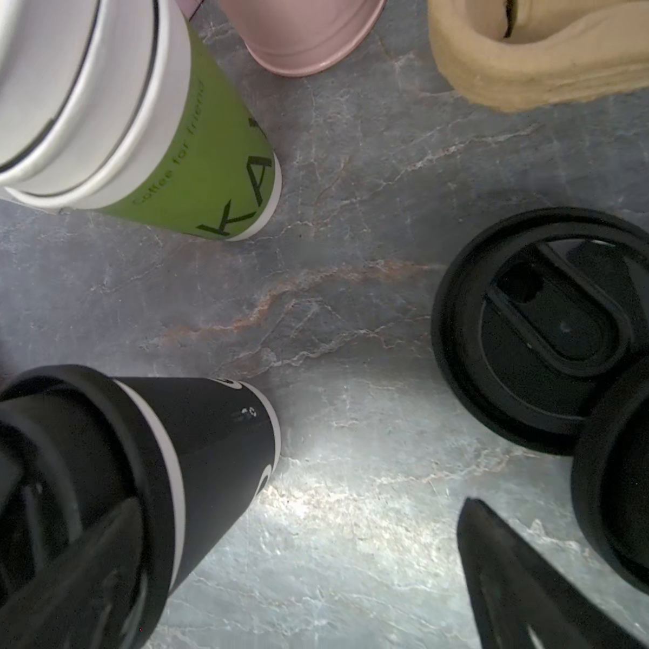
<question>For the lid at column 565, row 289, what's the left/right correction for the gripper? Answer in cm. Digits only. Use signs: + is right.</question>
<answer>+9.7</answer>
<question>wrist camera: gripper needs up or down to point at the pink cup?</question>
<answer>up</answer>
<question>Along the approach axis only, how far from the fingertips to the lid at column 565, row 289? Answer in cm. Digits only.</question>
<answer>6.0</answer>
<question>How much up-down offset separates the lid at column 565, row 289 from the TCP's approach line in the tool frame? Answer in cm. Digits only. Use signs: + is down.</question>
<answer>-3.7</answer>
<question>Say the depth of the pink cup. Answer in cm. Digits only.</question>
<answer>18.0</answer>
